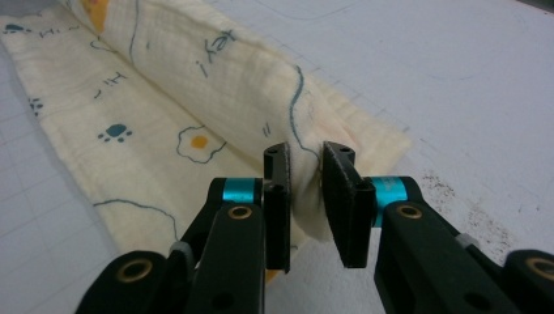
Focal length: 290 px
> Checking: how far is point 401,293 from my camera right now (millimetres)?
62 mm
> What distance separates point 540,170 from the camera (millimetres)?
162 mm
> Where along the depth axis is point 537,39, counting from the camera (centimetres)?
26 cm
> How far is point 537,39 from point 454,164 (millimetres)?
197 mm
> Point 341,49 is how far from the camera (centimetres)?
23 cm
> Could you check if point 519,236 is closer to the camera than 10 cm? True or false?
false
